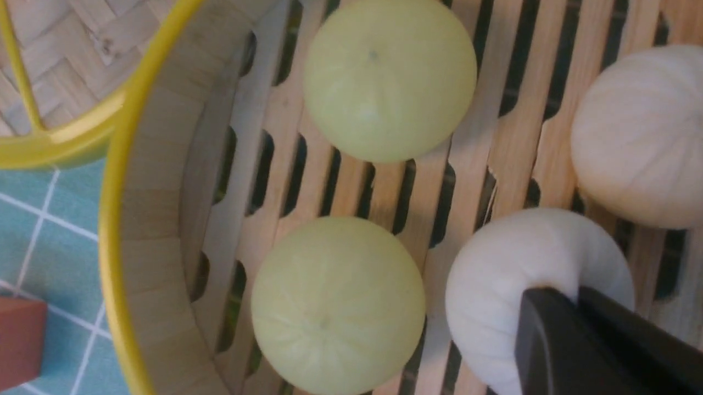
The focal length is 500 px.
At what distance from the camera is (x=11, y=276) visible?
0.244 metres

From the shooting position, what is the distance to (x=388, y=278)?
0.461 ft

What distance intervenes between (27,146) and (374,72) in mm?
174

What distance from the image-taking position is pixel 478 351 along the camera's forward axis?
117 mm

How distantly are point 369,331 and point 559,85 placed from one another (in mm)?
101

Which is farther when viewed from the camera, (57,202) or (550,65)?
(57,202)

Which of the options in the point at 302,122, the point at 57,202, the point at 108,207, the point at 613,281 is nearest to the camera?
the point at 613,281

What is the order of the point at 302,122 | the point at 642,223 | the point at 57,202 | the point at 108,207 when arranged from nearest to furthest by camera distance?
the point at 642,223 → the point at 108,207 → the point at 302,122 → the point at 57,202

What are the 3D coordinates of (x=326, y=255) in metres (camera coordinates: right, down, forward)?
(-0.010, 0.014, 0.142)

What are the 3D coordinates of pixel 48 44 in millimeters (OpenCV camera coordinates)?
(-135, -70, 215)

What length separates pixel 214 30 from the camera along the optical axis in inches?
6.89

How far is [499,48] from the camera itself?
0.552ft

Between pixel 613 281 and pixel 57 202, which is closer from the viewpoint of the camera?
pixel 613 281

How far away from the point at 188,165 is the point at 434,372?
0.391 feet

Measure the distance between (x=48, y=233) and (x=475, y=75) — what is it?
21.2 centimetres

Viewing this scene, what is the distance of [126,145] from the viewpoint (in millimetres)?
162

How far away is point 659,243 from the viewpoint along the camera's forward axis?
153 millimetres

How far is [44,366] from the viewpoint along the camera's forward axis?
239 millimetres

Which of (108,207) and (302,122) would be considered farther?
(302,122)

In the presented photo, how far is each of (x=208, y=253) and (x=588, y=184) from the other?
134 mm

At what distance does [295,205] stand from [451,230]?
0.058m

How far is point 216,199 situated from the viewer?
0.634ft

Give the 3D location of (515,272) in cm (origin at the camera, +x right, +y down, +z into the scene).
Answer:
(3.4, 1.4, 11.0)
